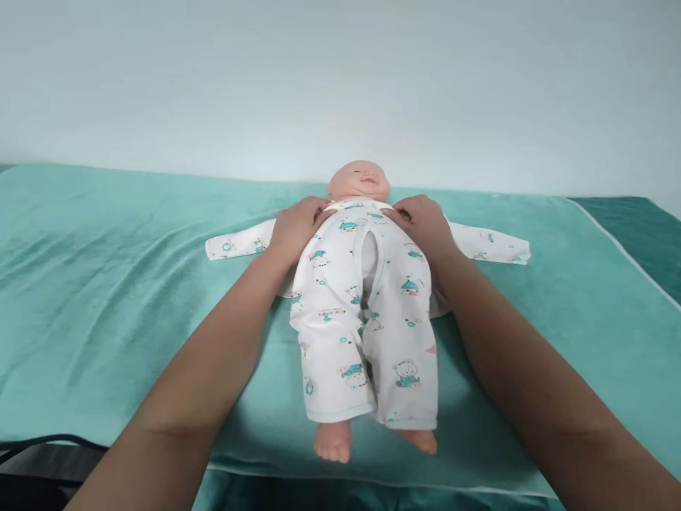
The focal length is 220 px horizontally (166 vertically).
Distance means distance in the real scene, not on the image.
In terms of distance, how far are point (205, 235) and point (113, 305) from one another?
0.193 metres

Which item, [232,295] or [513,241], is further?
[513,241]

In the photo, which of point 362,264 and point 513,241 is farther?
point 513,241

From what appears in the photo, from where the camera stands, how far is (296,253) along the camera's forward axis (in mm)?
287

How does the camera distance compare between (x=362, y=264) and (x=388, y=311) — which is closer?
(x=388, y=311)

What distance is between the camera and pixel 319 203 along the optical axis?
32.2cm

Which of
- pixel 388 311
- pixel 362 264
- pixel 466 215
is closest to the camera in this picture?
pixel 388 311

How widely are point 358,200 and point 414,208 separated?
8.2 cm

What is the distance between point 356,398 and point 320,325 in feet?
0.318

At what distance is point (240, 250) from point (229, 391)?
0.242m

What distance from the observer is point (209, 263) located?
359mm

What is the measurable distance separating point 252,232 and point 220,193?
0.216 m

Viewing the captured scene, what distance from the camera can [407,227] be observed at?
31.6cm

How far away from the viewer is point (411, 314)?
0.247 meters

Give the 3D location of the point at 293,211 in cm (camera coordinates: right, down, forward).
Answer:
(-6.8, -8.3, 31.1)

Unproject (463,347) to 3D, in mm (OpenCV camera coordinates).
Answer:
(153, 152, 292)

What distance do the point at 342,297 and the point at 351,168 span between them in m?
0.297

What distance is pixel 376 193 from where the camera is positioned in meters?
0.364

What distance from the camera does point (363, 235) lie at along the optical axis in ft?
0.907

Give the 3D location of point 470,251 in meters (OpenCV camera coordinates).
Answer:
(0.213, -0.010, 0.387)

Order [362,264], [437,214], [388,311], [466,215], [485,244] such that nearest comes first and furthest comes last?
[388,311] → [362,264] → [437,214] → [485,244] → [466,215]

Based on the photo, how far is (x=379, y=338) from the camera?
229 mm

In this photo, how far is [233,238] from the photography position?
34.7 cm
